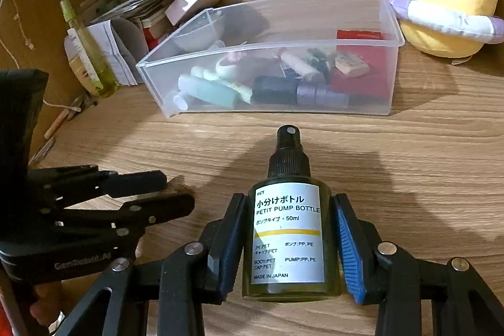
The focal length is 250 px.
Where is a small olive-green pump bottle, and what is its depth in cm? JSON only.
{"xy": [290, 242], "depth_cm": 8.8}
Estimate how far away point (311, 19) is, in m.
0.311
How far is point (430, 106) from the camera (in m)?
0.210
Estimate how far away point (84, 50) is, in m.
0.318
